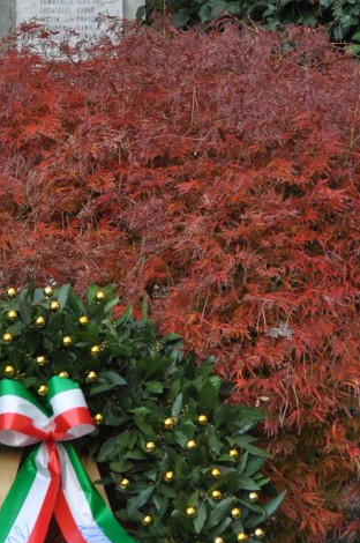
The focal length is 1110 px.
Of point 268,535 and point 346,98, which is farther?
point 346,98

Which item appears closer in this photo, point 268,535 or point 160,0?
point 268,535

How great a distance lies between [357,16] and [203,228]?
2.44 metres

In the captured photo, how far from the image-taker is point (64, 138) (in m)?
3.24

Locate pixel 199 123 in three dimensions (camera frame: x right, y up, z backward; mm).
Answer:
(54, 422, -3167)

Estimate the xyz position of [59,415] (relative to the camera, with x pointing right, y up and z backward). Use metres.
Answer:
(-0.26, -0.31, -2.43)

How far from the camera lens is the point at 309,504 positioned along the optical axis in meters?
2.61

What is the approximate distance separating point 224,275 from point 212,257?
9 centimetres

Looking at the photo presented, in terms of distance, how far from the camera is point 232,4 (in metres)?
5.07

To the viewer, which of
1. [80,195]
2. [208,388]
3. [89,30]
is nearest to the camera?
[208,388]

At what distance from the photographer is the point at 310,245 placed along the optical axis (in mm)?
2878

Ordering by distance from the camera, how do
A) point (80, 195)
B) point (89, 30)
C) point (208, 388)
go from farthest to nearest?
point (89, 30)
point (80, 195)
point (208, 388)

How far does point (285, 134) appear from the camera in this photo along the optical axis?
308 centimetres

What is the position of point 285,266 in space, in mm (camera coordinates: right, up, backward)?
(258, 14, -2774)

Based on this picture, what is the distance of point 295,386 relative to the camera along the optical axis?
257 centimetres

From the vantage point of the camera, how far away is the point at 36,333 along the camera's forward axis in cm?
257

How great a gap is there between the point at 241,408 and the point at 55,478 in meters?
0.45

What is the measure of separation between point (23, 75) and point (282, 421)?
149 centimetres

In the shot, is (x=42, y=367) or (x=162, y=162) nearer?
(x=42, y=367)

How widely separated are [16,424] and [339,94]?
1456 mm

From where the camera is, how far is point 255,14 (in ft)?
16.7

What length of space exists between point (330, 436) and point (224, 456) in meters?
0.26

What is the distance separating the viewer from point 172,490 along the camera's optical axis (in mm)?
2467
